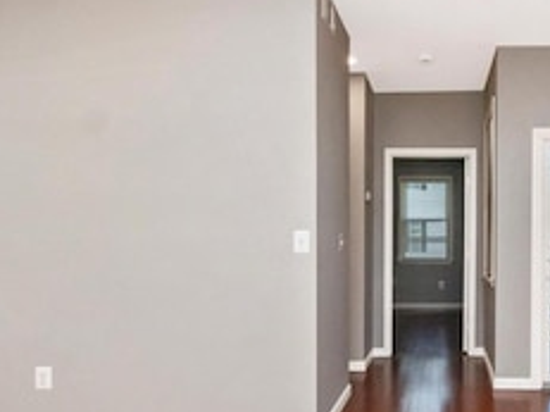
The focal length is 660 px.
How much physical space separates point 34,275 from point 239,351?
1.19 meters

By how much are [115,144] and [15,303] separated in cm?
103

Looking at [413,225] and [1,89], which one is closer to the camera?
[1,89]

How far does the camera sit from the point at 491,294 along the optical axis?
17.7ft

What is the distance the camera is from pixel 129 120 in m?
3.87

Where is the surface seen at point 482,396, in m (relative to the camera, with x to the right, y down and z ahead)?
(1.55, 1.42, 4.64)

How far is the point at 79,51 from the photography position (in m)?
3.94

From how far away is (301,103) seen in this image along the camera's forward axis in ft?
12.1

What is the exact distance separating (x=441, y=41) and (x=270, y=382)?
9.10 ft

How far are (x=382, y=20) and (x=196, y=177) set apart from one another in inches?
67.0

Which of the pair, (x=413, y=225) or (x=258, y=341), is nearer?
(x=258, y=341)

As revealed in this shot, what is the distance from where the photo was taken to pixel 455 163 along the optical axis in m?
10.1

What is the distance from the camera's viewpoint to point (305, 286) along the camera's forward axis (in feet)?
12.0

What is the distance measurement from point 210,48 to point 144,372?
5.92 ft

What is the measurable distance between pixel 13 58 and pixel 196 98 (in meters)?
1.03

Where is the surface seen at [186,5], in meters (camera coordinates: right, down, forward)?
(-0.43, -1.07, 3.83)

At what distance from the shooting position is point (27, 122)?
13.1 ft

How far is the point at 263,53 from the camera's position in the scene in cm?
373

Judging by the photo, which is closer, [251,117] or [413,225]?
[251,117]

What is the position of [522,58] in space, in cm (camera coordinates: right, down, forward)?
(191, -113, 489)

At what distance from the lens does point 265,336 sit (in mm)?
3669
